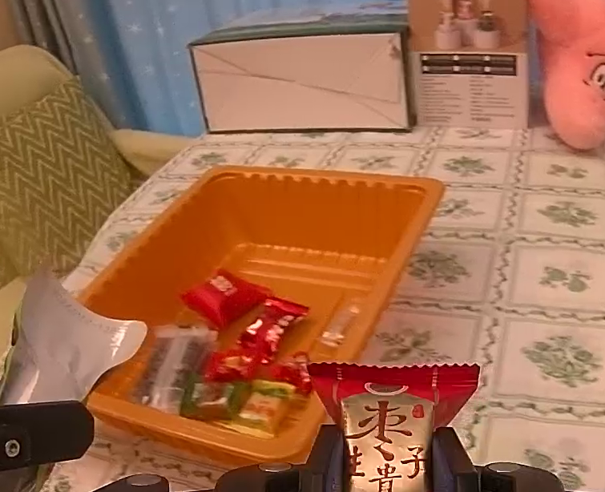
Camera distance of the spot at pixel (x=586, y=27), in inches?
23.1 inches
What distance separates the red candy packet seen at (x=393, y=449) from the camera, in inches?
5.2 inches
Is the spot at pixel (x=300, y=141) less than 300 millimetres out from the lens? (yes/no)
no
